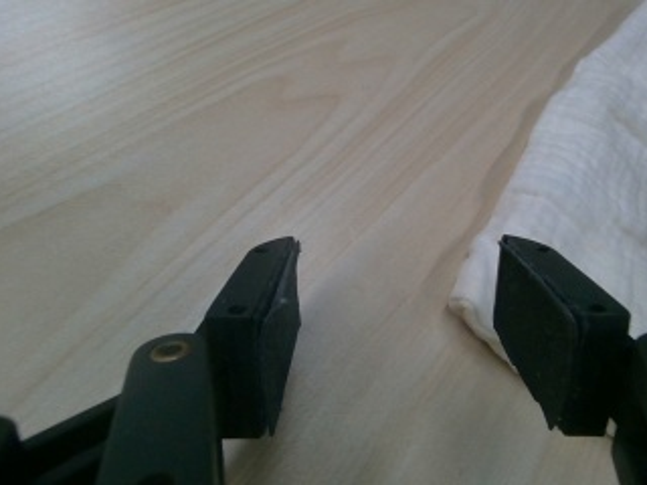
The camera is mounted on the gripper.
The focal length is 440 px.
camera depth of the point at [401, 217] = 6.1in
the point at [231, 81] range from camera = 6.9in
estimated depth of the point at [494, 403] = 5.0in
